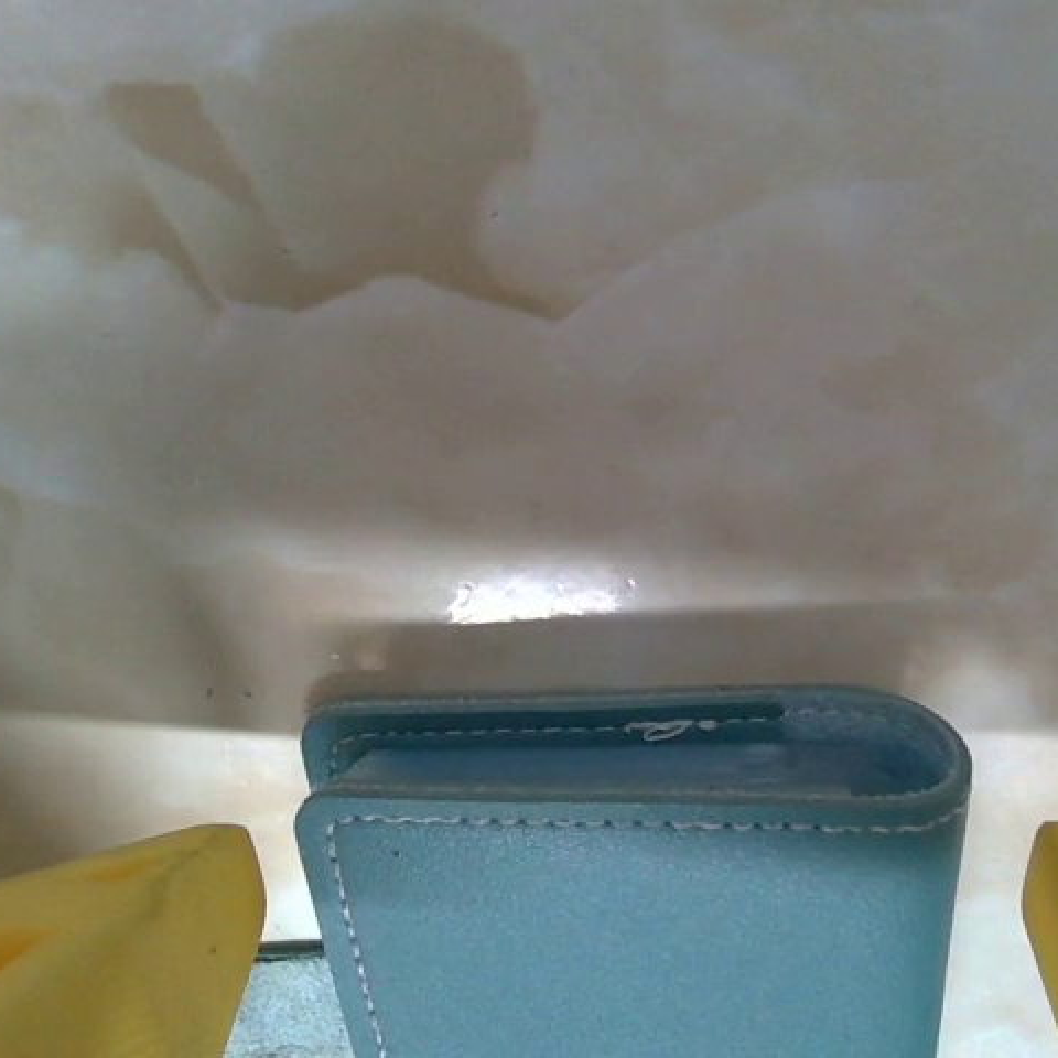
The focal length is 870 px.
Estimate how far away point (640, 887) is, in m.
0.089
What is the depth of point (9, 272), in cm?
8.6
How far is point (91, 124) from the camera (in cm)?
8.1
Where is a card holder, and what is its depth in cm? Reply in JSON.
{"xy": [675, 871], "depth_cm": 8.8}
